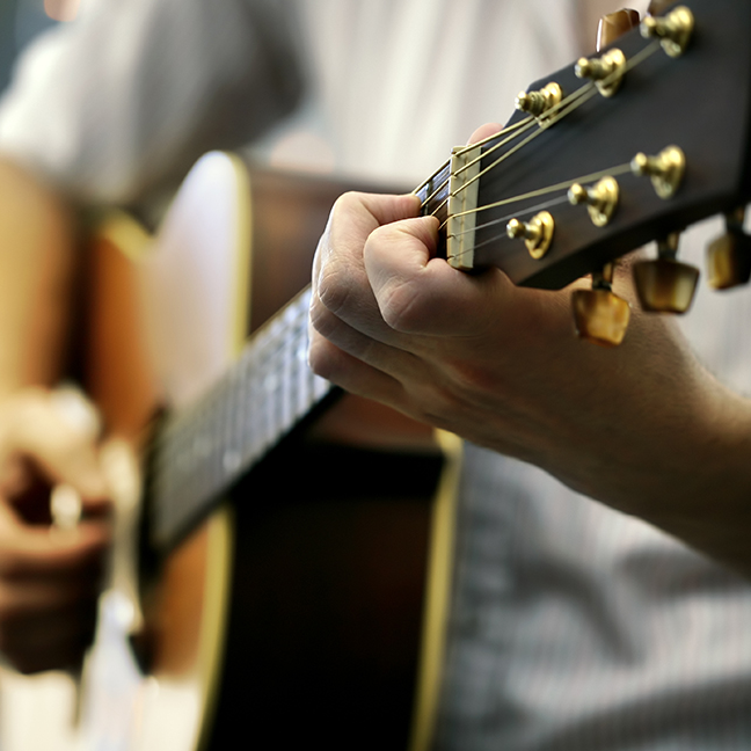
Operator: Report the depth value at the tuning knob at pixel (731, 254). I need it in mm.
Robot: 267
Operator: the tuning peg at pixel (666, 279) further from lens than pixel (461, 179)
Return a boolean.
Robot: false
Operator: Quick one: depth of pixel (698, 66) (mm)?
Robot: 274
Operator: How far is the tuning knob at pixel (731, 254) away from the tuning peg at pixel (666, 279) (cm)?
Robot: 1.8
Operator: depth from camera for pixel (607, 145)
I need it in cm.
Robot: 30.0
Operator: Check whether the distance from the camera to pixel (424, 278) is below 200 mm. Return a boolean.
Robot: false
